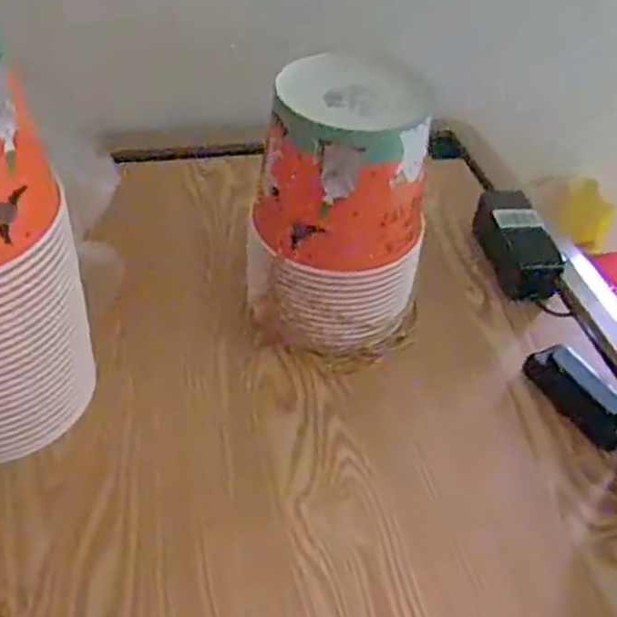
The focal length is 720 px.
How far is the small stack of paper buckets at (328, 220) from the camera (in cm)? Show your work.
Edge pixels: (367, 57), (315, 350)
Actual size ~ 26.4 cm
Size in the image = sqrt((367 - 315)**2 + (350 - 57)**2) = 298 px
Depth = focal length * actual size / size in the image = 720 * 26.4 / 298 = 63.8 cm
